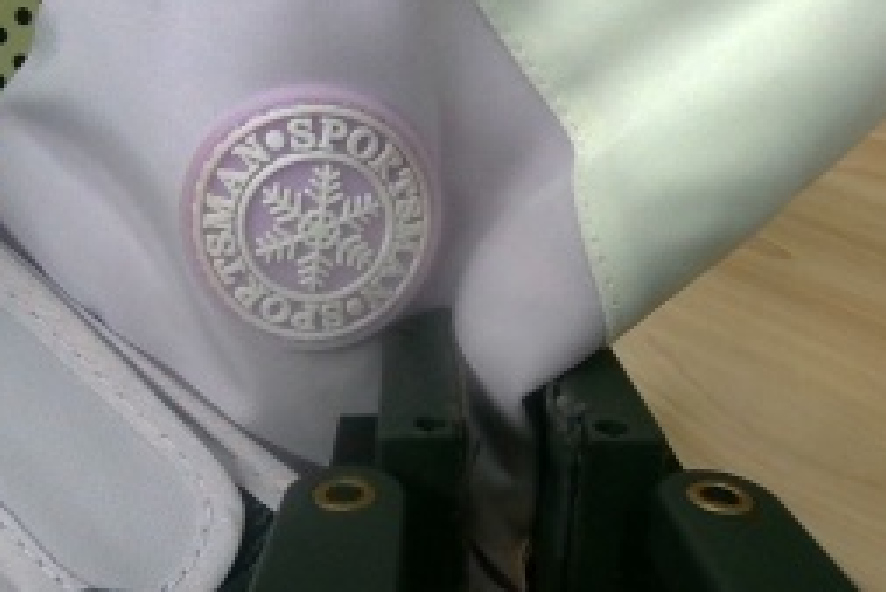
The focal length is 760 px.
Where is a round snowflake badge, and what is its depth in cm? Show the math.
Pixel: (313, 218)
Edge pixels: (201, 163), (420, 272)
Size in the image = √((420 - 201)² + (272 - 163)²) = 245 px
Real size ≈ 2.7 cm
Depth = focal length × real size / size in the image = 760 × 2.7 / 245 = 8.4 cm
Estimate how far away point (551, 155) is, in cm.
8.6
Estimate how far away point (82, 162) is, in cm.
8.5
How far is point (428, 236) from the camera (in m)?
0.087
